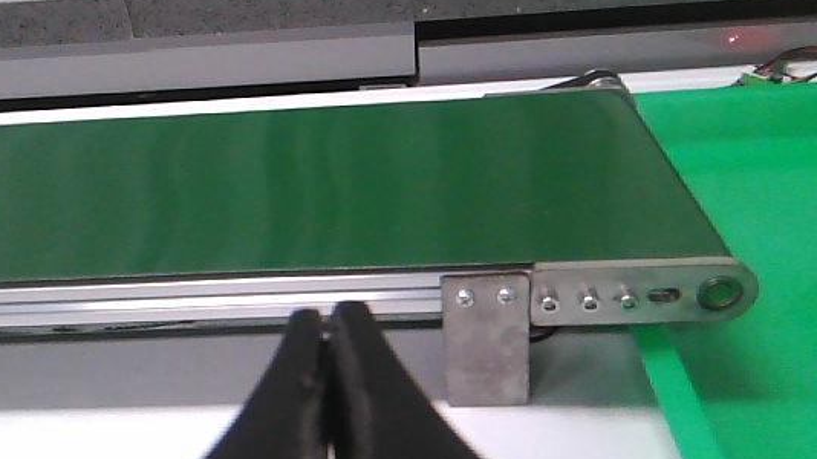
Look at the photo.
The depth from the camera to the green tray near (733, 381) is 0.321 meters.
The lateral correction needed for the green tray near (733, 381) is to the right.
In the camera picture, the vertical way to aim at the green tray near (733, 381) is down.
